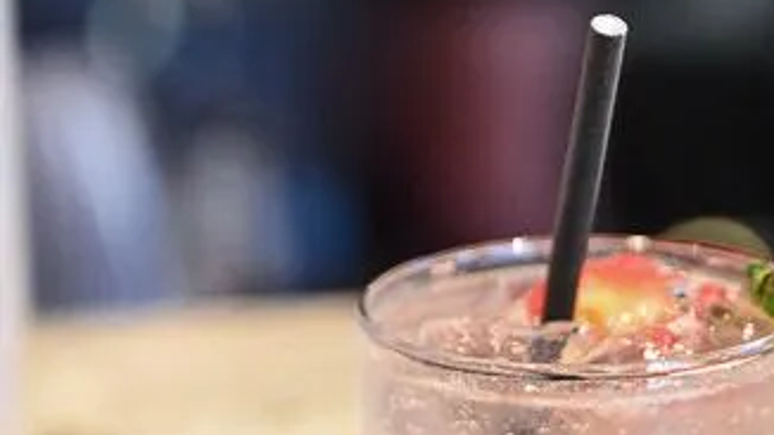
**Question:** what depth is the black drinking straw at (585, 165) at
(1) 26 inches (2) 51 inches
**Answer:** 1

**Question:** From the camera, how far is the fruit slice garnish at (616, 293)?
(1) 13 inches (2) 57 inches (3) 27 inches (4) 6 inches
**Answer:** 3

